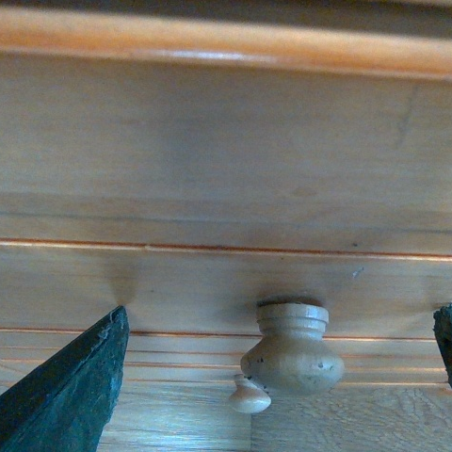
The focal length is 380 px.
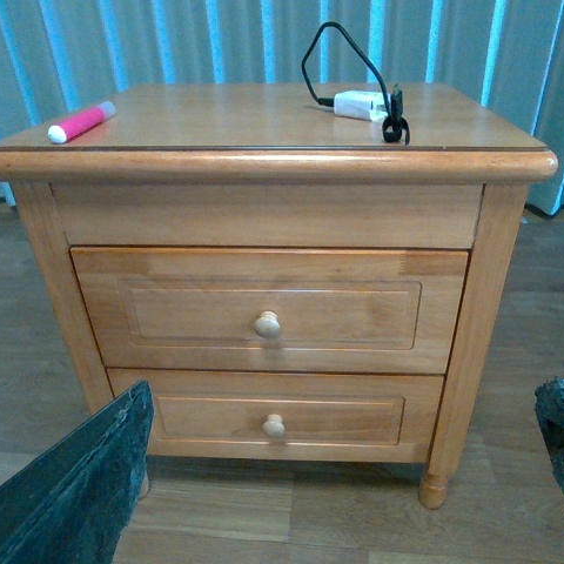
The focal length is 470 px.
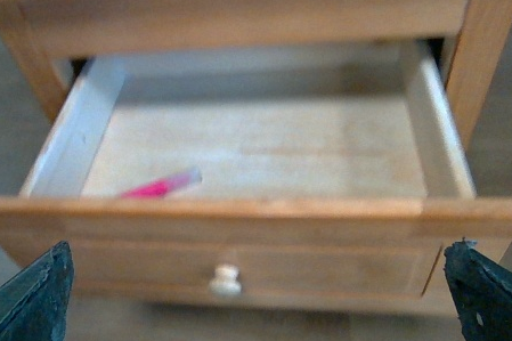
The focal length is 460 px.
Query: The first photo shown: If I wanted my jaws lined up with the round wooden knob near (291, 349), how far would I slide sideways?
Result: Right by 3 millimeters.
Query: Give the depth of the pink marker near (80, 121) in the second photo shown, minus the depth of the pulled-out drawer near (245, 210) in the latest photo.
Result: 142 millimeters.
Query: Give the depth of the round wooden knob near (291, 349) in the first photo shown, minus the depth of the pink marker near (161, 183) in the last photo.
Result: -368 millimeters.
